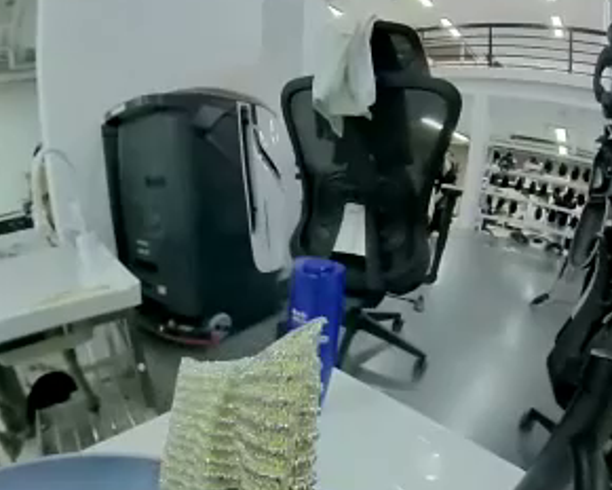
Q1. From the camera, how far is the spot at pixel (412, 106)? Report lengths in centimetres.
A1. Estimated at 90.2 centimetres.

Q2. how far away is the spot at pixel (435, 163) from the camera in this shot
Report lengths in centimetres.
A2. Its depth is about 93.1 centimetres.

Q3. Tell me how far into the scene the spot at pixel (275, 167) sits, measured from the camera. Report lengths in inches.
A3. Looks like 62.1 inches.

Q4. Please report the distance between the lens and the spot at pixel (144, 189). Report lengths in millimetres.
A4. I'd say 1236 millimetres.

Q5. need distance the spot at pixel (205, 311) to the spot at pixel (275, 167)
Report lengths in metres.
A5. I get 0.761 metres.

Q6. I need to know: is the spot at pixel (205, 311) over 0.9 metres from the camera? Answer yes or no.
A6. yes

